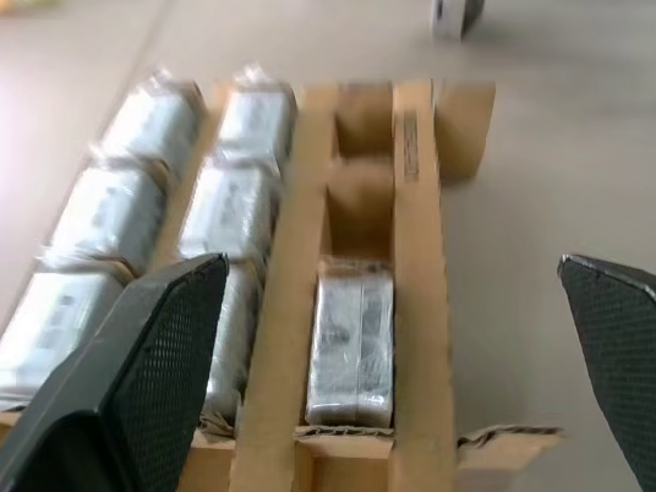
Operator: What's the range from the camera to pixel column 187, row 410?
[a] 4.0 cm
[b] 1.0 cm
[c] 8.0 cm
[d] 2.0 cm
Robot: [c] 8.0 cm
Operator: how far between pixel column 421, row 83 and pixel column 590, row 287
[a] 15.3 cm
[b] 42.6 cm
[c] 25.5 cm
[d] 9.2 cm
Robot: [a] 15.3 cm
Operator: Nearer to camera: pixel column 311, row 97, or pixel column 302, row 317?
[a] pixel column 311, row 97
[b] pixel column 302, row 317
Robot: [b] pixel column 302, row 317
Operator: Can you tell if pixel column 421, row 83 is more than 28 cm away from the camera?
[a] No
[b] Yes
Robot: [a] No
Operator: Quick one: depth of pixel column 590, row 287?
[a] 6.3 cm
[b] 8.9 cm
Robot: [b] 8.9 cm
